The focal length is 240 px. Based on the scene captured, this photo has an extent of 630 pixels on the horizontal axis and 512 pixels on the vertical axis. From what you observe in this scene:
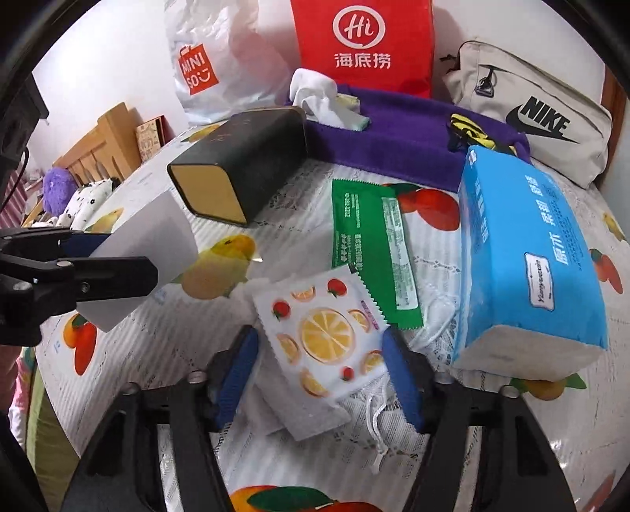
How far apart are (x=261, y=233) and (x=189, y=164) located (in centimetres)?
8.1

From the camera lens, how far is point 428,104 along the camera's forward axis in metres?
0.290

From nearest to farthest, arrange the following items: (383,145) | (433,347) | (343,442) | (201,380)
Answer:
(201,380), (343,442), (433,347), (383,145)

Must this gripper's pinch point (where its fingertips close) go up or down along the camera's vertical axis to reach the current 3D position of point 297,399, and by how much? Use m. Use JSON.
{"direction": "down", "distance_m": 0.028}

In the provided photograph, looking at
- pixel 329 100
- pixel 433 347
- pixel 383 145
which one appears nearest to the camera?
pixel 433 347

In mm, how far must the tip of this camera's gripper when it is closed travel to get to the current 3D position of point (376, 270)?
52

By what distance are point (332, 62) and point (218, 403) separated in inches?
18.35

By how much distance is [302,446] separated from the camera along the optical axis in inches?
3.72

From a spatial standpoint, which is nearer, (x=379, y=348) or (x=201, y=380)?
(x=201, y=380)

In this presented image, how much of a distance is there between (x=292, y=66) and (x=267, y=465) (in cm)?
55.1

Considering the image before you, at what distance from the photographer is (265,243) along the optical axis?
0.585 feet

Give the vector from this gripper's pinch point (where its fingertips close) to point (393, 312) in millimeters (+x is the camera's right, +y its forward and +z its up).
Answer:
(41, 3, 11)

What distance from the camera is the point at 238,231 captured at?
0.624 feet

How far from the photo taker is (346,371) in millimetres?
112

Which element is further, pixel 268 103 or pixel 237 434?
pixel 268 103

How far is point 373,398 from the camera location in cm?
10.6

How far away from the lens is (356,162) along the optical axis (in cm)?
22.1

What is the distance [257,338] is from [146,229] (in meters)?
0.079

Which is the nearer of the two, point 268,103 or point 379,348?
point 379,348

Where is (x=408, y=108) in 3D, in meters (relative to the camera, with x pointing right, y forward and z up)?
(0.142, 0.309, 0.256)

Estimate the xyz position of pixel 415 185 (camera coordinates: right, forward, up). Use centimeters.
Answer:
(8.9, 20.4, 7.7)

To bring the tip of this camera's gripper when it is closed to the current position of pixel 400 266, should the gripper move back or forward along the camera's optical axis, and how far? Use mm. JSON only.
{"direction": "forward", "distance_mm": 22}

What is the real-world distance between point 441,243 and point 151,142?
2.984ft

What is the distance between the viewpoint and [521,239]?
87 mm

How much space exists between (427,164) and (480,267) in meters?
0.126

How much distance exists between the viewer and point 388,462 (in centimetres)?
8.5

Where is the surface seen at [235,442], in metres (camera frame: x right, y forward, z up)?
(-0.044, 0.096, -0.091)
